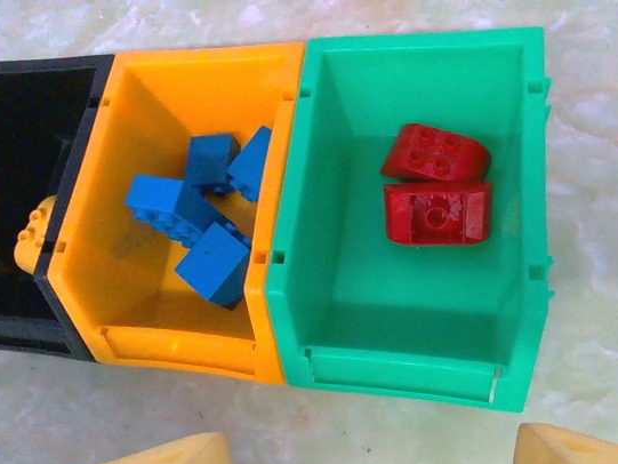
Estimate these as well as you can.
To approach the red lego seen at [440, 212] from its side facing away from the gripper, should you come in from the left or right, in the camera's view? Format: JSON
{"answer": "right"}
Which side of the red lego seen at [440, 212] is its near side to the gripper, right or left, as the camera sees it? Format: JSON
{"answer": "left"}
